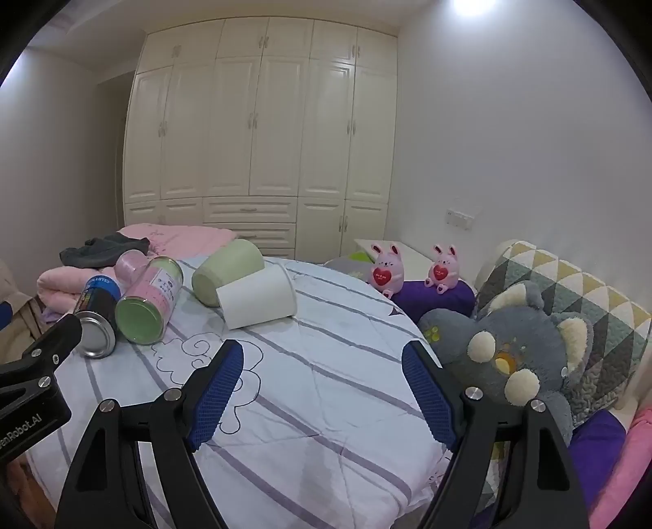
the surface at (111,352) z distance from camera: 20.7cm
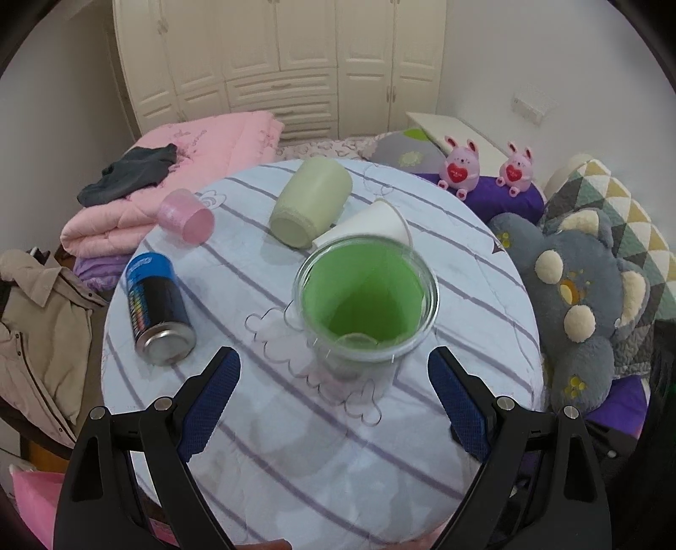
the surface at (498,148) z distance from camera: 110.3cm
